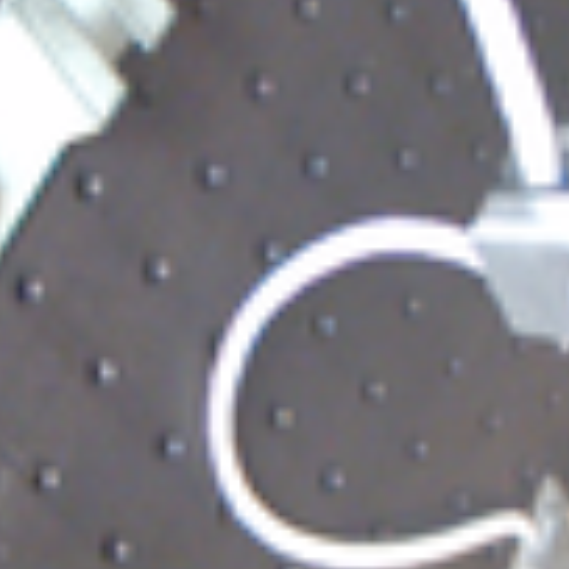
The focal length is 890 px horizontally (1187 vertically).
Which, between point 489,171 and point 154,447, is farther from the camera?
point 489,171

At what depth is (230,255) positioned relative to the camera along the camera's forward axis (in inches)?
9.53

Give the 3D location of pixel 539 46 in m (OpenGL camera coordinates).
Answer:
(0.094, 0.066, -0.314)

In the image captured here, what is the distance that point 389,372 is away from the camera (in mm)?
276

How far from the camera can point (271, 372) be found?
0.823 feet

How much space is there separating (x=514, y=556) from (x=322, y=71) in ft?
0.501

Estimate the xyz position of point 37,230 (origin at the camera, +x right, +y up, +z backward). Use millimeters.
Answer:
(-60, 10, -211)

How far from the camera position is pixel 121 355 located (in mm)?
224

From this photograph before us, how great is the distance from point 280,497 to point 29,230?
3.67 inches

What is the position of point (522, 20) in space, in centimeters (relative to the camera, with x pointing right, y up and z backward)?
(8.6, 7.1, -30.8)

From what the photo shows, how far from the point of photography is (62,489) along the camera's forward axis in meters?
0.216

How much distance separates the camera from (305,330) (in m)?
0.257

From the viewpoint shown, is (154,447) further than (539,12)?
No

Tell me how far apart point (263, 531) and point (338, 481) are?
3.3 cm

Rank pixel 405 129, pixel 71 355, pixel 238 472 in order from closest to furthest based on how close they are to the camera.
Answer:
pixel 71 355 → pixel 238 472 → pixel 405 129

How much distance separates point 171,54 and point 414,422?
0.118m

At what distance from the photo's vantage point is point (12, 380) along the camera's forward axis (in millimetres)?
208

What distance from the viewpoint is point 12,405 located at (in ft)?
0.683

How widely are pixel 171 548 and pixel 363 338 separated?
7.7 centimetres

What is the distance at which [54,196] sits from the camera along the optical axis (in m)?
0.213

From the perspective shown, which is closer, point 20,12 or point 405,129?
point 20,12

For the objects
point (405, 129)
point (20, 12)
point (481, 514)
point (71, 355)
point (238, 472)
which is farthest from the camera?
point (481, 514)
